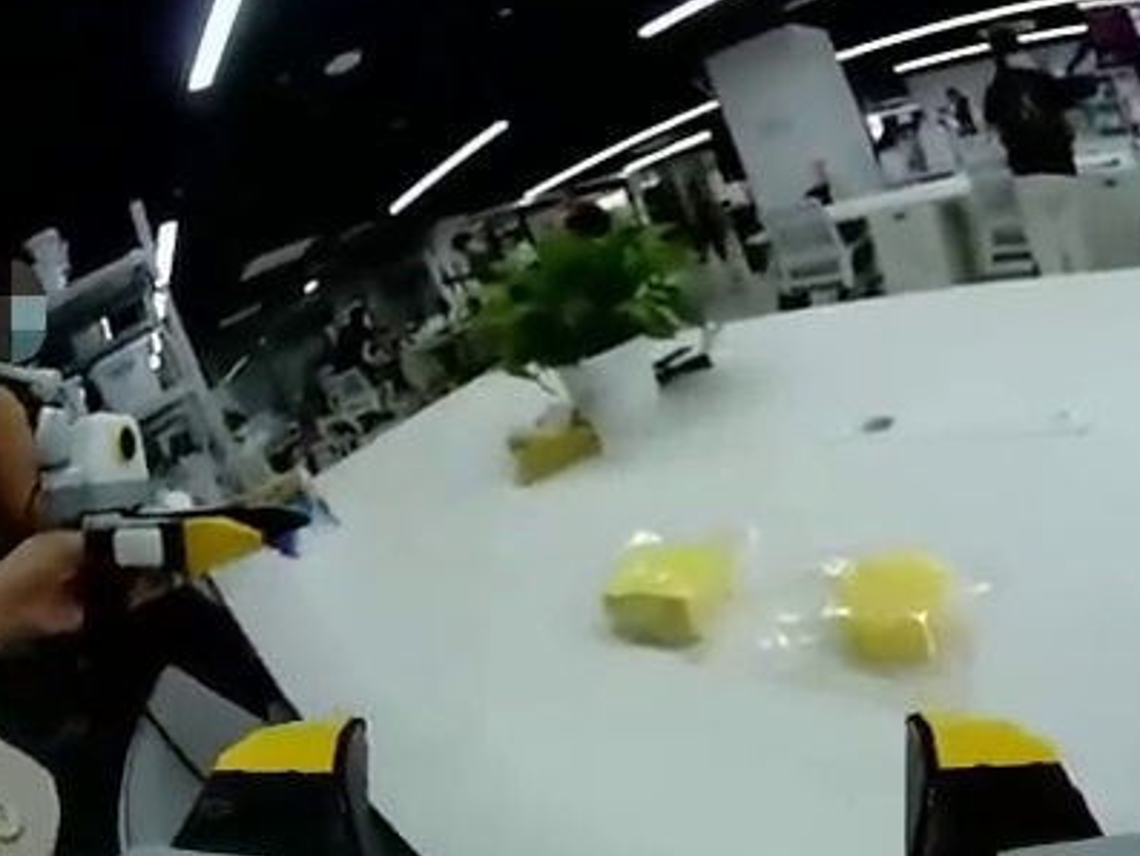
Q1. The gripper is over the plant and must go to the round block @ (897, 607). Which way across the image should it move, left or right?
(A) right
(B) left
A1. (A)

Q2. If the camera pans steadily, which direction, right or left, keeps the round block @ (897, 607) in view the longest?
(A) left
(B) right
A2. (B)

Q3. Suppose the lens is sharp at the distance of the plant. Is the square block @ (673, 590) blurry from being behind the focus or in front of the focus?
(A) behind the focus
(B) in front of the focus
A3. (B)

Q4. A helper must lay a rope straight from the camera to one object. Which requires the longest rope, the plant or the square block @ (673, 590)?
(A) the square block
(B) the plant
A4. (B)

